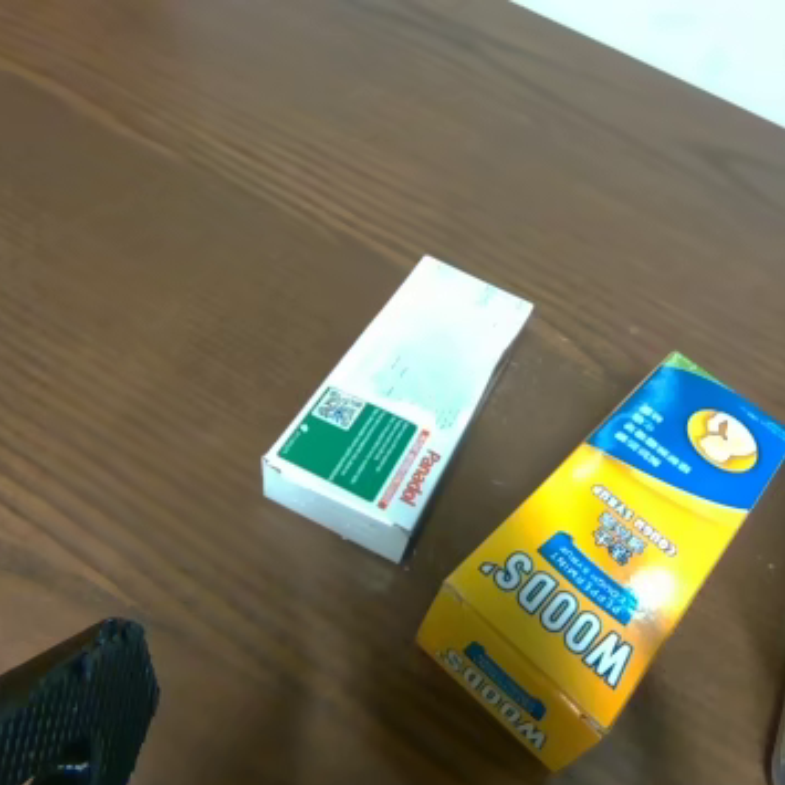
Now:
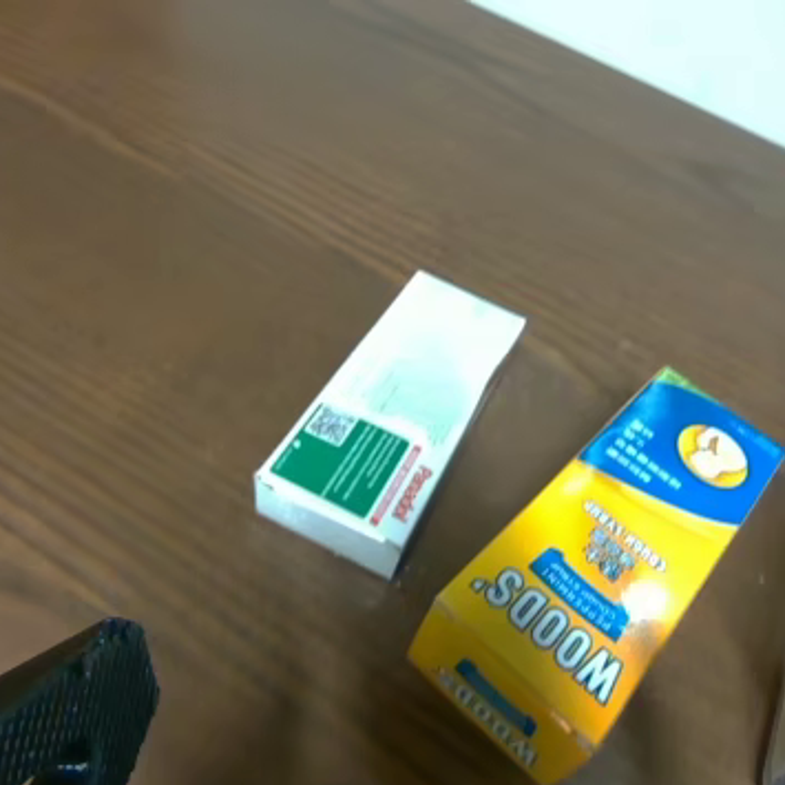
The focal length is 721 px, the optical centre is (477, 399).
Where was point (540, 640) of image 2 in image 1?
[549, 623]
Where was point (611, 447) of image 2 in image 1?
[620, 431]
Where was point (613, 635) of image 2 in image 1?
[623, 619]
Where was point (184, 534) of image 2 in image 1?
[192, 517]
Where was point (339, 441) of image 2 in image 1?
[347, 424]
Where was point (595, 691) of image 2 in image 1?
[605, 674]
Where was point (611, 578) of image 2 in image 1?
[620, 561]
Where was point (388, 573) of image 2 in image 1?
[396, 557]
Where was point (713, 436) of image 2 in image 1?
[722, 421]
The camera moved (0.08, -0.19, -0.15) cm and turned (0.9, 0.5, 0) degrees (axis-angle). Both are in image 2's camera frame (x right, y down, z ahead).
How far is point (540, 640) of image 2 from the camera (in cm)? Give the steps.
In image 1: (549, 623)
Lens distortion: small
Corrected for the turn = (549, 623) rotated by (-0.9, -0.5, 0) degrees = (543, 635)
Parallax in y = 635 - 640 = -5 px, too small to triangulate
Depth by eye: about 19.4 cm
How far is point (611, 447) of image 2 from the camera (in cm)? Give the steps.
In image 1: (620, 431)
Lens distortion: small
Corrected for the turn = (620, 431) rotated by (-0.9, -0.5, 0) degrees = (614, 442)
Parallax in y = 442 - 447 = -5 px, too small to triangulate
Depth by eye: about 24.5 cm
